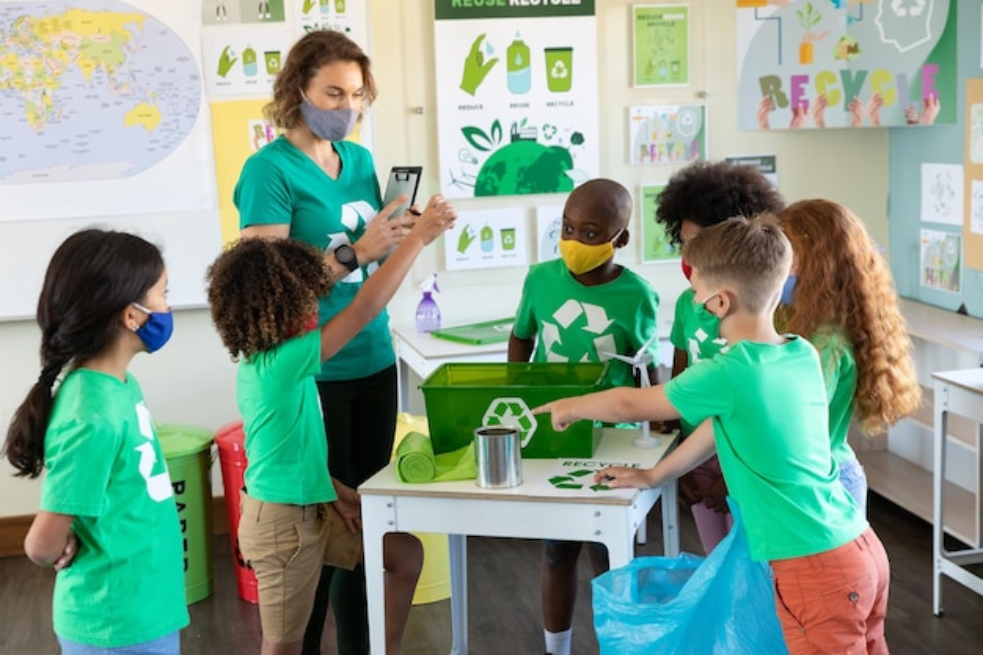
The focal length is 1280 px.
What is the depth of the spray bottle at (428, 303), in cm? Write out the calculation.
Endpoints: (427, 277), (431, 332)
Physical size ≈ 18.6 cm
Apparent size = √((431 − 427)² + (332 − 277)²) = 55 px
Depth = focal length × physical size / apparent size = 1280 × 18.6 / 55 = 432.9 cm
